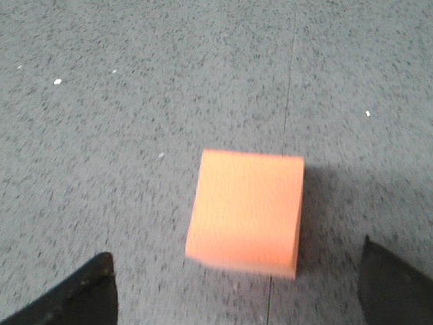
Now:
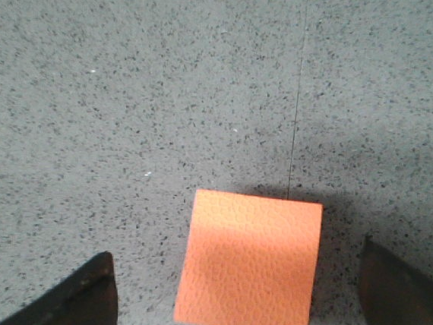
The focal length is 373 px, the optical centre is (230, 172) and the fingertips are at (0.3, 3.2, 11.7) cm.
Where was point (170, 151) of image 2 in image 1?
[180, 135]
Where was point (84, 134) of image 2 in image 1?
[107, 123]
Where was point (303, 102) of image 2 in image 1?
[293, 91]
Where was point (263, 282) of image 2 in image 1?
[257, 220]
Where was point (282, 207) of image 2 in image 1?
[272, 162]
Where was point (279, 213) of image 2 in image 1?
[269, 167]
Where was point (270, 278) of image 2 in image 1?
[262, 216]
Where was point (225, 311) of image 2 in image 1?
[227, 242]
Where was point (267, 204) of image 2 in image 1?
[260, 160]
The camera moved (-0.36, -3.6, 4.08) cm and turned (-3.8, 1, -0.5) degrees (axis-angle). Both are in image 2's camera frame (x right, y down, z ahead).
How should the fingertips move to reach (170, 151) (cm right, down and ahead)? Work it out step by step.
Same point in image 1: (180, 135)
Lens distortion: small
Without the rotation = (180, 135) rotated by (3.8, -1, 0.5) degrees = (173, 109)
Shift in y = 109 - 151 = -42 px
Pixels from centre = 109 - 172 = -63 px
Depth = (focal length × move down - pixels from centre × move ahead) / shift = (373 × (-3.6) - (-63) × 4.08) / (-42) = (-1342.8 - (-257.04)) / (-42) = -1085.76 / (-42) = 25.9 cm
Right of the camera = (x - centre x) × depth / focal length = (170 - 230) × 25.9 / 373 = -4.2 cm
Down from the camera = (y - centre y) × depth / focal length = (151 - 172) × 25.9 / 373 = -1.5 cm
Offset = (right, down, depth) - fingertips = (-4.2, -1.5, 25.9) - (0.3, 3.2, 11.7) = (-4.5, -4.7, 14.2) cm
Would the fingertips close on that exact spot? no
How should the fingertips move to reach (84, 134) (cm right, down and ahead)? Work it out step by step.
Same point in image 1: (107, 123)
Lens distortion: small
Without the rotation = (107, 123) rotated by (3.8, -1, 0.5) degrees = (99, 96)
Shift in y = 96 - 134 = -38 px
Pixels from centre = 96 - 172 = -76 px
Depth = (focal length × move down - pixels from centre × move ahead) / shift = (373 × (-3.6) - (-76) × 4.08) / (-38) = (-1342.8 - (-310.08)) / (-38) = -1032.72 / (-38) = 27.2 cm
Right of the camera = (x - centre x) × depth / focal length = (84 - 230) × 27.2 / 373 = -10.6 cm
Down from the camera = (y - centre y) × depth / focal length = (134 - 172) × 27.2 / 373 = -2.8 cm
Offset = (right, down, depth) - fingertips = (-10.6, -2.8, 27.2) - (0.3, 3.2, 11.7) = (-10.9, -6.0, 15.5) cm
Would the fingertips close on that exact spot? no
